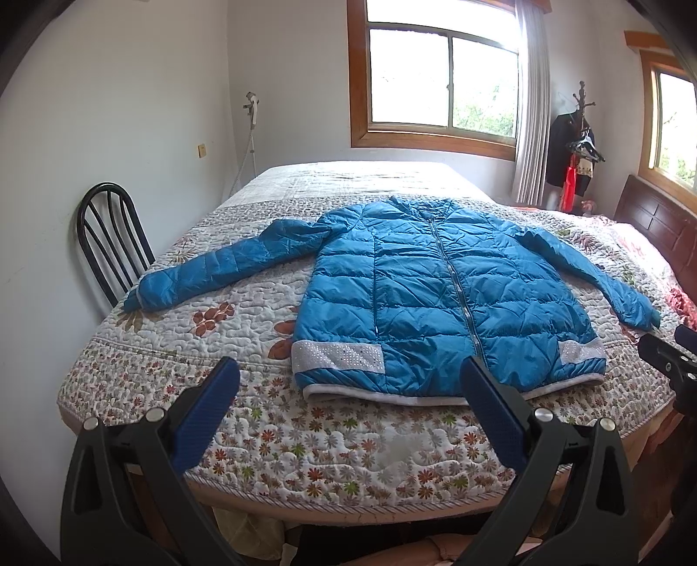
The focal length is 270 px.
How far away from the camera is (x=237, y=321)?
37.1 centimetres

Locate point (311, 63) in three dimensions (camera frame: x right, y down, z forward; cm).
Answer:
(-29.4, -170.1, 150.6)

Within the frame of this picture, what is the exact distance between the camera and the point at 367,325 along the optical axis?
1.091ft

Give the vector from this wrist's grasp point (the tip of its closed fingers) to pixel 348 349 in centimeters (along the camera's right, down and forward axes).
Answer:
(-0.2, 3.4, 15.6)

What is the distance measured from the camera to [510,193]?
6.701 ft

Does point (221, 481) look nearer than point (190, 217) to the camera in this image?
Yes

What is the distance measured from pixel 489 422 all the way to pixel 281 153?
221.6 cm

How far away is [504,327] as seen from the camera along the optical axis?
0.295m

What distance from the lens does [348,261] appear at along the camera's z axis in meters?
0.440

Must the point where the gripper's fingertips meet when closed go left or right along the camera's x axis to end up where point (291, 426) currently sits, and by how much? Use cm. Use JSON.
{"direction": "left", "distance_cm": 5.9}

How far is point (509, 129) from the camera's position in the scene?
5.962 ft

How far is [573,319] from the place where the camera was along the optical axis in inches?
11.75

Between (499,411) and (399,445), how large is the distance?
0.586 feet

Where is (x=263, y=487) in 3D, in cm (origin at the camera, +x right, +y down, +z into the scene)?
(-8.1, 18.7, 18.8)

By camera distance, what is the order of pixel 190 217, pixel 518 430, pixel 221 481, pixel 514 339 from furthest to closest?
1. pixel 190 217
2. pixel 514 339
3. pixel 221 481
4. pixel 518 430

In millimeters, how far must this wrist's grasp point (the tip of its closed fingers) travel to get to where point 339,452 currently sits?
147

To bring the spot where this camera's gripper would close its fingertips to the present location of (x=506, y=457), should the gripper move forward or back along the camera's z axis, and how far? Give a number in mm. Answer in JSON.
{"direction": "back", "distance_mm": 67}

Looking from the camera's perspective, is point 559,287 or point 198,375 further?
point 559,287

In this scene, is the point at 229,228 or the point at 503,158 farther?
the point at 503,158

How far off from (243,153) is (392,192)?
1.602 m

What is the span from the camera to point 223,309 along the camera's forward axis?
15.51 inches

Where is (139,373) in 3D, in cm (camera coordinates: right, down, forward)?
(-30.8, 12.7, 28.5)

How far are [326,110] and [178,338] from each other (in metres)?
2.001

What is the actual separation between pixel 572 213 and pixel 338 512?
9.030ft

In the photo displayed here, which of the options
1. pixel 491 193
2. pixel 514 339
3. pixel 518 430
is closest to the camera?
pixel 518 430

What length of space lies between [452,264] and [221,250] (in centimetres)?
46.5

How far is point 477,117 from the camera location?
1.797 m
